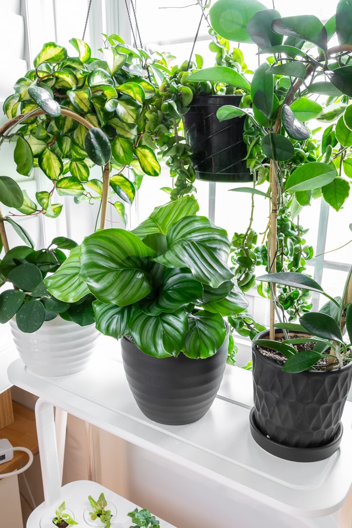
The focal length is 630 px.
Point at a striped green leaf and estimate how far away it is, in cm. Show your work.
Pixel: (115, 266)
Endpoints: (95, 232), (136, 301)
Size in the image = √((136 - 95)² + (301 - 232)²) = 80 px
Physical size ≈ 11.3 cm
Depth = focal length · physical size / size in the image = 630 · 11.3 / 80 = 89.0 cm
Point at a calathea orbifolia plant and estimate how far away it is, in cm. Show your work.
Pixel: (158, 282)
Endpoints: (48, 277), (245, 299)
Size in the image = √((245 - 48)² + (299 - 277)²) = 198 px
Physical size ≈ 28.4 cm
Depth = focal length · physical size / size in the image = 630 · 28.4 / 198 = 90.4 cm
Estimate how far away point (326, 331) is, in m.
0.85
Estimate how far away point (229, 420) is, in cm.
106.4
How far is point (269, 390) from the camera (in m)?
0.93
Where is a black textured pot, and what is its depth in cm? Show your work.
Pixel: (173, 383)
Endpoints: (127, 378), (218, 387)
Size in the image = √((218 - 127)² + (387 - 378)²) = 91 px
Physical size ≈ 14.1 cm
Depth = focal length · physical size / size in the image = 630 · 14.1 / 91 = 97.6 cm
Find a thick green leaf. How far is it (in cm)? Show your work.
Pixel: (199, 250)
Endpoints: (172, 226), (230, 278)
Size in the image = √((230 - 172)² + (278 - 226)²) = 78 px
Physical size ≈ 10.7 cm
Depth = focal length · physical size / size in the image = 630 · 10.7 / 78 = 86.4 cm
